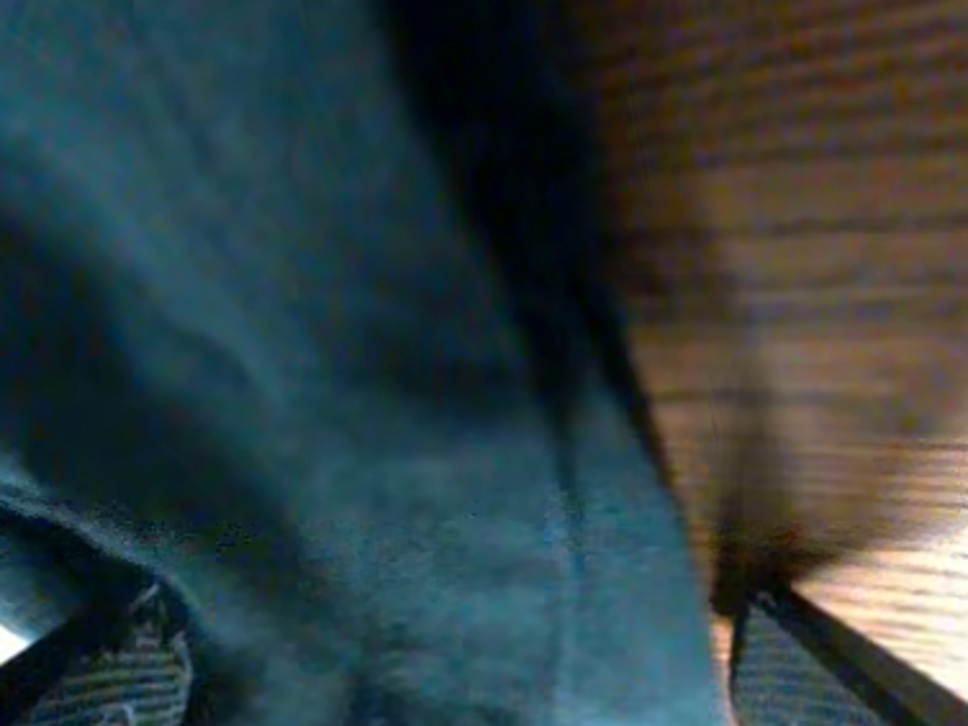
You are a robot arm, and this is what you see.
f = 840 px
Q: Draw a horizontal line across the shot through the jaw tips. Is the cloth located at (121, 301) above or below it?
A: Above.
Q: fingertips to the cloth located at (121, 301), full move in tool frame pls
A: Left: 1.5in, up: 1.3in, forward: 0.7in.
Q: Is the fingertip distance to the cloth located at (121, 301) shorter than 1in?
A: Nope.
